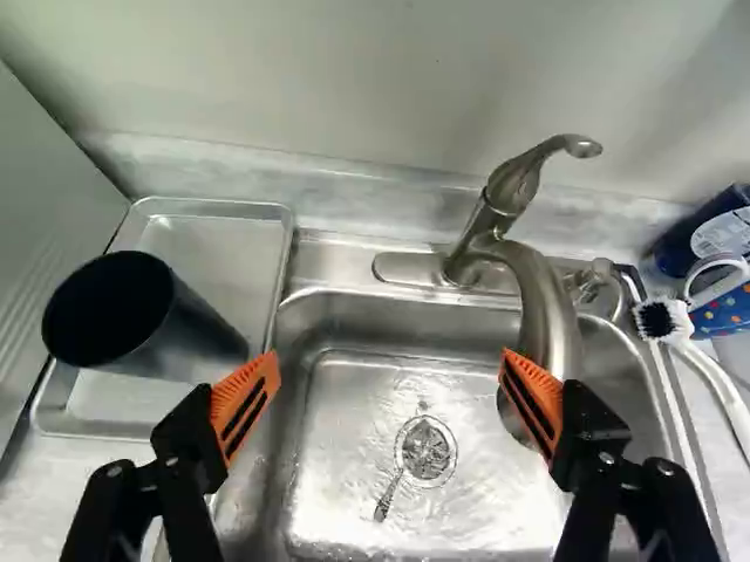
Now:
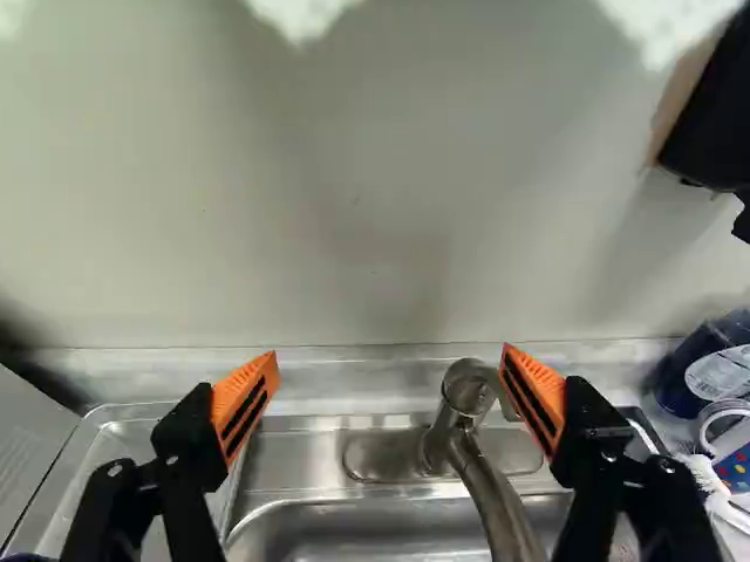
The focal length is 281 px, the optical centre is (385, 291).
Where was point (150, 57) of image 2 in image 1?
out of view
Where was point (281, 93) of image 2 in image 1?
out of view
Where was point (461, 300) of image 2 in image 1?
[513, 119]
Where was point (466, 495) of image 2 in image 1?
[471, 305]
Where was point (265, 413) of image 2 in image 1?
[302, 226]
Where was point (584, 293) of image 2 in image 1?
[634, 130]
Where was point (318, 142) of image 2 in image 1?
out of view
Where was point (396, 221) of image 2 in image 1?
out of view
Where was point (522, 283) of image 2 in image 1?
[580, 106]
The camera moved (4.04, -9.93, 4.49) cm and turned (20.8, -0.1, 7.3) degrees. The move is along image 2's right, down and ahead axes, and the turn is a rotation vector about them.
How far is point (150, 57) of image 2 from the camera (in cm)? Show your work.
In image 1: out of view, so can't triangulate
Depth ≈ 17.0 cm
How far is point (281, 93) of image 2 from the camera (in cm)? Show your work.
In image 1: out of view, so can't triangulate
Depth ≈ 18.7 cm
